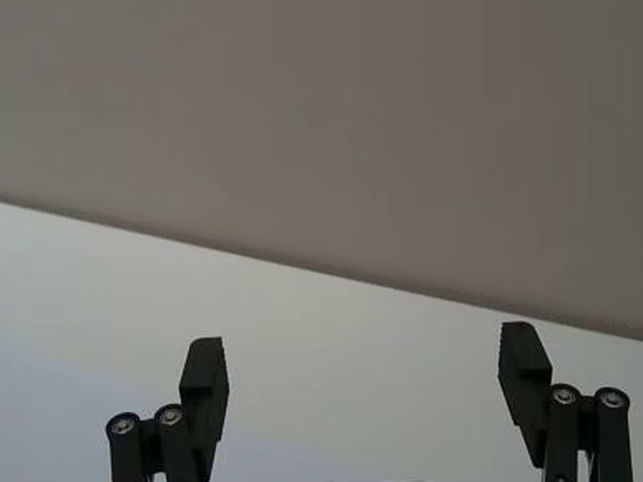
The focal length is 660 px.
(1) Can you see whether the point at 235,319 or the point at 638,44 is farther from the camera?
Solution: The more distant is the point at 235,319.
(2) distance from camera to the point at 394,278?
Solution: Close to 481 mm.
(3) What distance separates the point at 49,374 from the camera?
Solution: Maybe 364 mm.
(4) Tell me whether the point at 248,447 is closer to the camera than the point at 519,276. Reply YES or NO.
Solution: YES
(5) distance camera the point at 374,63
Solution: 405 mm.
